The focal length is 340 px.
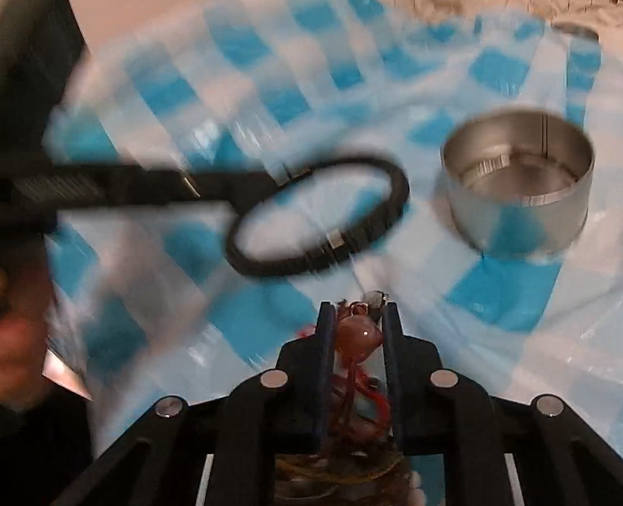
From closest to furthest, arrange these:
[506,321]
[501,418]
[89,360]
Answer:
[501,418] → [506,321] → [89,360]

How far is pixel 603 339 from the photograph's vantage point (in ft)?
0.361

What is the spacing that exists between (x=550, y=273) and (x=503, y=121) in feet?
0.381

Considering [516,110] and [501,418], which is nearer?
[501,418]

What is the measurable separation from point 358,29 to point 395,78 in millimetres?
150

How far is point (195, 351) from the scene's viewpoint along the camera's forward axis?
18.7 cm

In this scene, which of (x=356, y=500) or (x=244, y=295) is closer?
(x=356, y=500)

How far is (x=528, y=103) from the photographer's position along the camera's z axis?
243 mm

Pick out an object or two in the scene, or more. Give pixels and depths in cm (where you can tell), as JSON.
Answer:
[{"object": "round silver metal tin", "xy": [519, 191]}, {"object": "held black braided bracelet", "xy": [318, 214]}, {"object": "pink bead", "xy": [357, 335], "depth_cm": 11.6}]

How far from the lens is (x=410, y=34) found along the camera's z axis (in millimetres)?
455

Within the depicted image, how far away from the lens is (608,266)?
5.32 inches

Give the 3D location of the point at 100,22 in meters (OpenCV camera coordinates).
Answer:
(-0.451, -0.444, 0.478)

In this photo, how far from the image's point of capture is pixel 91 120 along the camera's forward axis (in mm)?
307

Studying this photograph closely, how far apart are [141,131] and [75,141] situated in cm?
8.6

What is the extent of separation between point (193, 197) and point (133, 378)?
5.63 inches

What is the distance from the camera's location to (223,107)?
33.8 centimetres

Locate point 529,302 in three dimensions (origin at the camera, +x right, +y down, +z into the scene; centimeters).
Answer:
(11.1, 2.8, 15.0)

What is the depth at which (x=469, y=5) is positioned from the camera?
553mm
